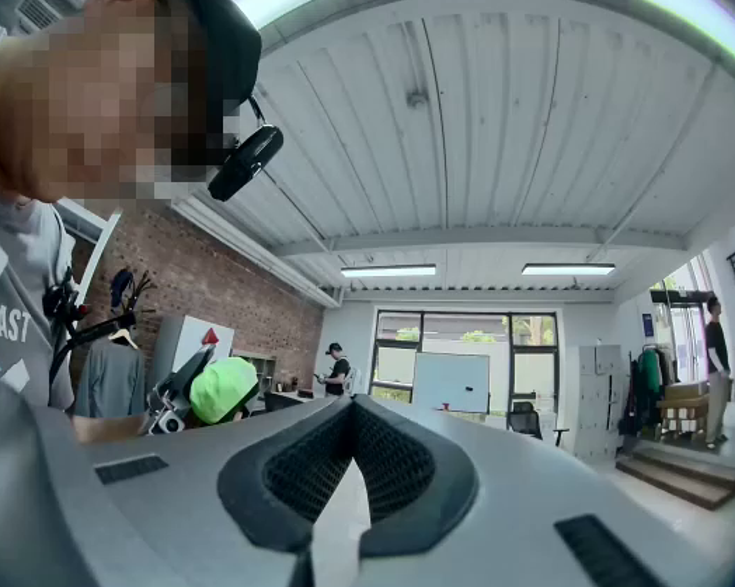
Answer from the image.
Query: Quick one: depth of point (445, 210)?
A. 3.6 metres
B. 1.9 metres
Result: B.
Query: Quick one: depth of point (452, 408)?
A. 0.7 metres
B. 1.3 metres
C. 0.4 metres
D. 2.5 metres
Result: D.
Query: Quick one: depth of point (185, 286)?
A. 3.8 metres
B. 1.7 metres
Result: B.
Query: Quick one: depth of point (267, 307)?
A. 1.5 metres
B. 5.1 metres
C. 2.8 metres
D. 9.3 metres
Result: C.
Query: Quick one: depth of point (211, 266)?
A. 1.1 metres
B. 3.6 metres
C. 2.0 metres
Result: C.
